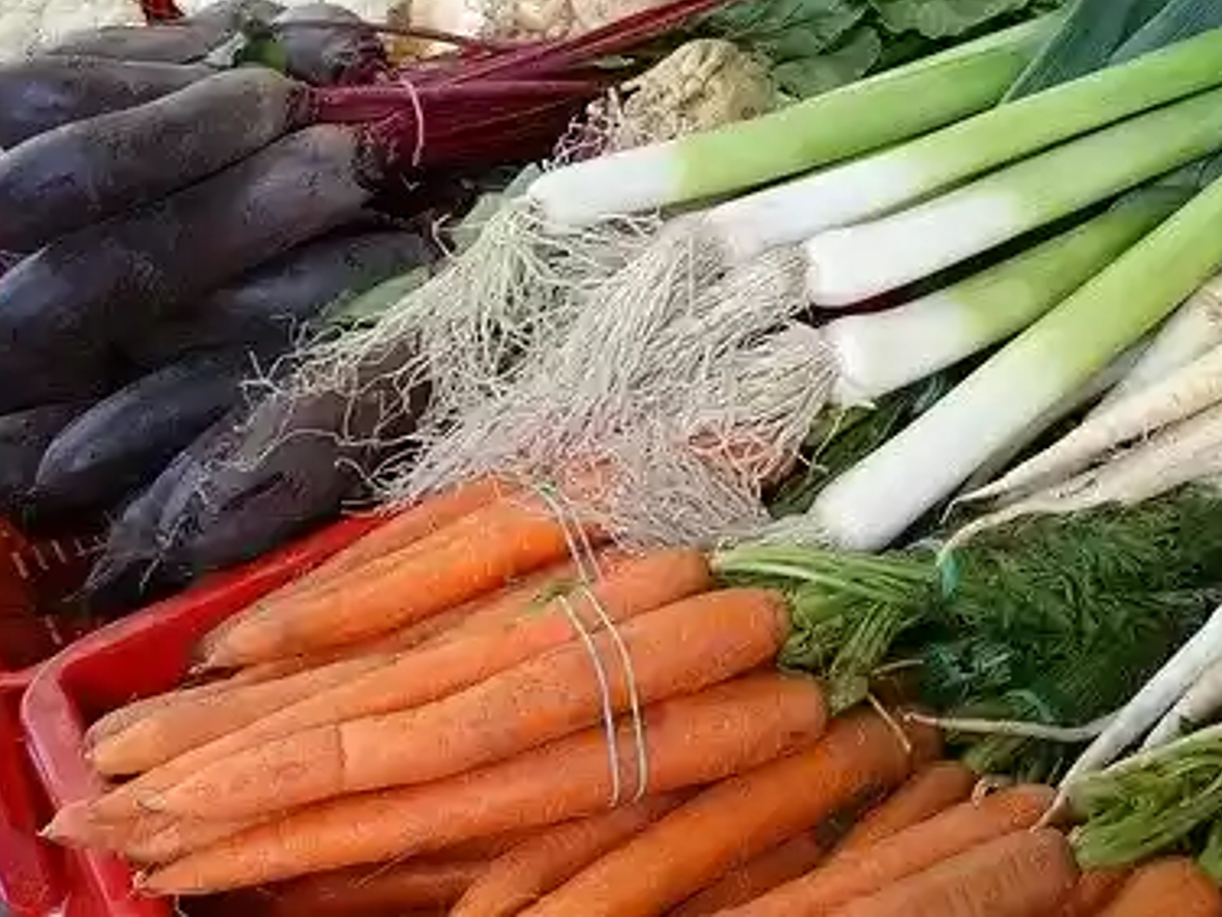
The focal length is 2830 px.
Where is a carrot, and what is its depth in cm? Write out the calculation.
Location: (521, 791)
Endpoints: (144, 889), (827, 707)
Apparent size = √((827 − 144)² + (889 − 707)²) = 707 px
Real size ≈ 21.8 cm
Depth = focal length × real size / apparent size = 2830 × 21.8 / 707 = 87.3 cm
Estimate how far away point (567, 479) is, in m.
0.96
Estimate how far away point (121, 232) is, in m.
1.01
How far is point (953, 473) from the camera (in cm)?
95.1
